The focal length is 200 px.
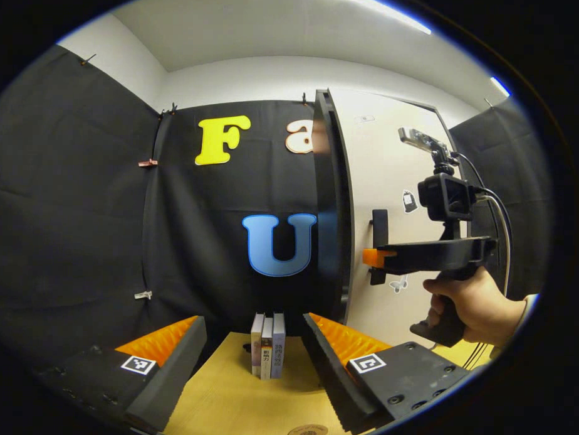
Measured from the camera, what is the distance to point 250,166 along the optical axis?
898mm

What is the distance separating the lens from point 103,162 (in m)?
0.505

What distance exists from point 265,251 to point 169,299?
563 mm

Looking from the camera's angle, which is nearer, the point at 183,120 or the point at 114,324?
the point at 114,324

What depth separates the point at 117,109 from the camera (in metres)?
0.525

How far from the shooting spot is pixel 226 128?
3.006 ft

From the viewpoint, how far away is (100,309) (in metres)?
0.403

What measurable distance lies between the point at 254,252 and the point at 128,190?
2.142 feet

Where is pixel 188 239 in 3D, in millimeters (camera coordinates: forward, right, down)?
(819, -455, 114)

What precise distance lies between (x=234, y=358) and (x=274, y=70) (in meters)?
1.868

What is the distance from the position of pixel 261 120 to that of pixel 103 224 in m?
0.942

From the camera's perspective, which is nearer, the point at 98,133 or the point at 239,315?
the point at 98,133

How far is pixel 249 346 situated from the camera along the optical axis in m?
0.669

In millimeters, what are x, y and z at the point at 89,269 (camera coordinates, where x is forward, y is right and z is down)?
(408, -675, 208)

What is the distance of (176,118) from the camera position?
2.925ft

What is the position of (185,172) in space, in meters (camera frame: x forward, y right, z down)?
(0.859, -0.496, -0.253)

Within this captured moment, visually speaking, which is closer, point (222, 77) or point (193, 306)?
point (193, 306)

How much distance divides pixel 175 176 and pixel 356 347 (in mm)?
1007

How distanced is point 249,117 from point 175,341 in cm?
110.6

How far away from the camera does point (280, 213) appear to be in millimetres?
879

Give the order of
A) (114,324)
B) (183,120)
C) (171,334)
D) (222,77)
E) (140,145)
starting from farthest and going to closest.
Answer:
(222,77) → (183,120) → (140,145) → (114,324) → (171,334)

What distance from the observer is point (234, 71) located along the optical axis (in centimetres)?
104.1

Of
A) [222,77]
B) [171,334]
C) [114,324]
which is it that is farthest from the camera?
[222,77]
